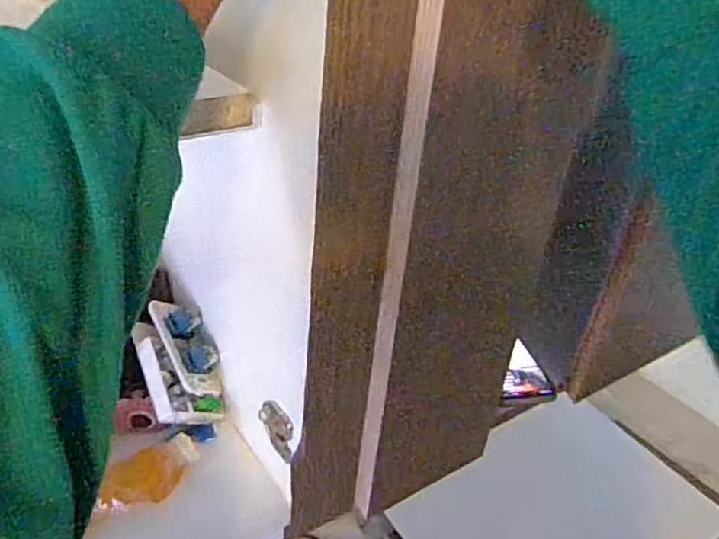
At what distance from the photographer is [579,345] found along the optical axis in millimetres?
732

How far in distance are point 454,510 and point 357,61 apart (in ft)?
3.290

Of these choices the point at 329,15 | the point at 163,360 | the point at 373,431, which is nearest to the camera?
the point at 329,15

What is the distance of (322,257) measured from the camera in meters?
0.411

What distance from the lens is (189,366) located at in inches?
24.49

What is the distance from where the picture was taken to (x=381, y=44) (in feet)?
1.172

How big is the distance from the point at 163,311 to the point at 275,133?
30.6 cm

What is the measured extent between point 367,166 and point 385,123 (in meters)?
0.029

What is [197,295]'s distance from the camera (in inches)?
24.95

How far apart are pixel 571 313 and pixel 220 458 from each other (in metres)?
0.433

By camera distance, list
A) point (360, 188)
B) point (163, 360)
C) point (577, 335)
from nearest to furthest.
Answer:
point (360, 188), point (163, 360), point (577, 335)

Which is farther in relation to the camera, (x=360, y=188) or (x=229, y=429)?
(x=229, y=429)

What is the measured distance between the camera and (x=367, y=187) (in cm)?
40.5

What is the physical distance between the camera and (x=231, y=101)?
0.360 m

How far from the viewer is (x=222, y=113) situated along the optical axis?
1.177 feet

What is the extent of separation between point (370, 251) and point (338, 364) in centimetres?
10.0

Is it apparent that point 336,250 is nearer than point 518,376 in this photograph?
Yes

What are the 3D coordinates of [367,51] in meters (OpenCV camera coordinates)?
(0.004, -0.125, 0.353)

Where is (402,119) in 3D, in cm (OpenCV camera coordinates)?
(2.7, -9.5, 38.9)

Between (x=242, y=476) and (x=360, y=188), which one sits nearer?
(x=360, y=188)

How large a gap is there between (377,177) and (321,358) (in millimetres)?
146

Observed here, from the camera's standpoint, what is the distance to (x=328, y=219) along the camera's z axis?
397mm

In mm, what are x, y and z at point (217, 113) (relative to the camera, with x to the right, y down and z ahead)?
(-84, -93, 357)
